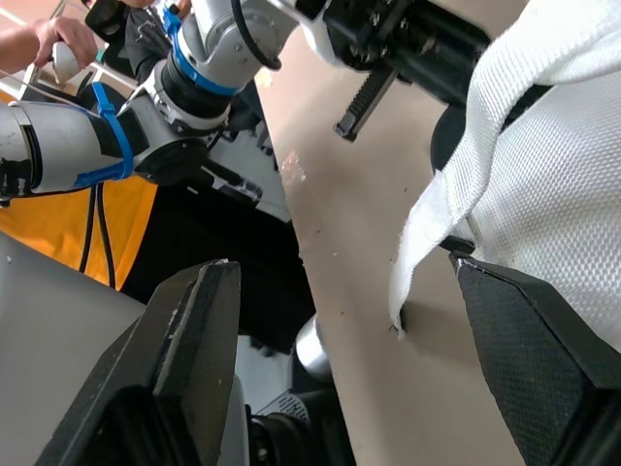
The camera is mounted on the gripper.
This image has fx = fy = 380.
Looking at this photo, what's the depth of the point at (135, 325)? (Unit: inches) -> 2.6 in
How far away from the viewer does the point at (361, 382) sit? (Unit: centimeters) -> 19.6 cm
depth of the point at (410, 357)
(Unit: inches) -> 7.2 in
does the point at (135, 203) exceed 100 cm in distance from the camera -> No
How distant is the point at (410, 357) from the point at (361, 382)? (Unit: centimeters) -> 3.2 cm
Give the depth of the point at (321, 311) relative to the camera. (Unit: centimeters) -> 23.9 cm
